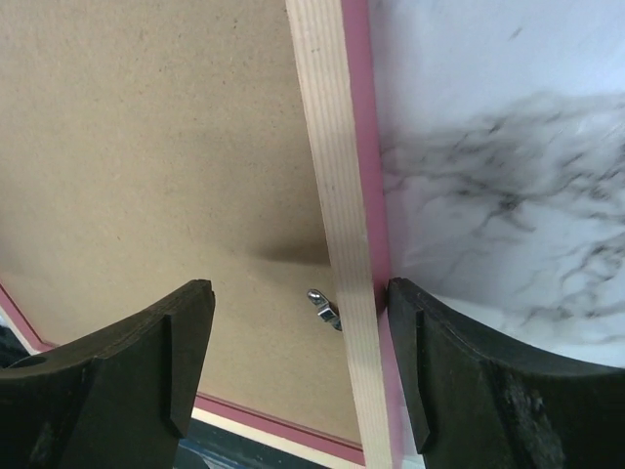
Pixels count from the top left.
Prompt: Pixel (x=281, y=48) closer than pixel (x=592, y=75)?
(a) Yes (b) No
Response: b

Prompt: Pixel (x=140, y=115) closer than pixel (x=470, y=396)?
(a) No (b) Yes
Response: a

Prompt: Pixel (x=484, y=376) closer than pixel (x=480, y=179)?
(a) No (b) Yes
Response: b

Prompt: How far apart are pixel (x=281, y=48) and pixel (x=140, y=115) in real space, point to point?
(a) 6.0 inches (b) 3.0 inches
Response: b

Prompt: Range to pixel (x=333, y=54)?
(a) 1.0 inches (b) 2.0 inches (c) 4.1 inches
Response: c

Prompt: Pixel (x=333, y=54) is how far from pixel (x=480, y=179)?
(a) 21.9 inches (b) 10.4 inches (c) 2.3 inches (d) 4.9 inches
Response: c

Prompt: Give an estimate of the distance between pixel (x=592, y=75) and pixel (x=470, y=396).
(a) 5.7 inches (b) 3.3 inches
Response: b

